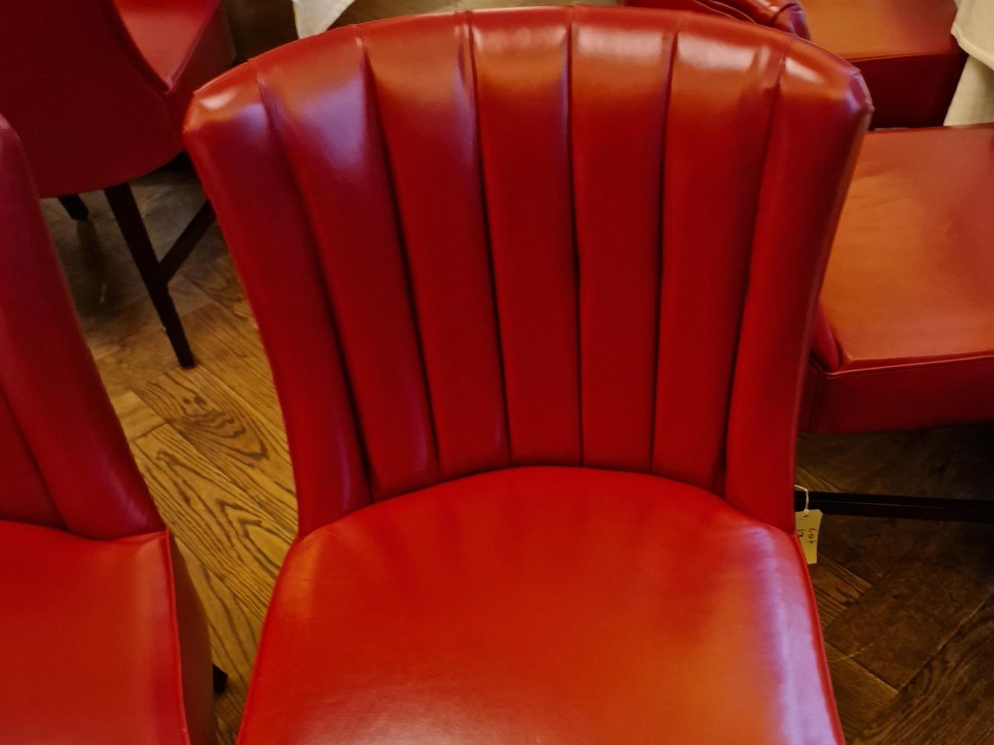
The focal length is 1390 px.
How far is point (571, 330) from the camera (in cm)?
119.8
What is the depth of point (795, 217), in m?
1.069
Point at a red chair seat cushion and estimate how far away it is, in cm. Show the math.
Location: (544, 718)
Edges: (246, 718), (833, 714)
Span in the image = √((833 - 246)² + (718 - 714)²) = 587 px
Real span ≈ 46.0 cm
Depth = focal length · real span / span in the image = 1390 · 46.0 / 587 = 108.9 cm
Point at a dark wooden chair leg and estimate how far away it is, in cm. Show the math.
Location: (149, 268)
Edges: (115, 184), (188, 368)
Span in the image = √((188 - 115)² + (368 - 184)²) = 198 px
Real span ≈ 27.9 cm
Depth = focal length · real span / span in the image = 1390 · 27.9 / 198 = 195.9 cm
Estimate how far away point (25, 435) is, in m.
1.190
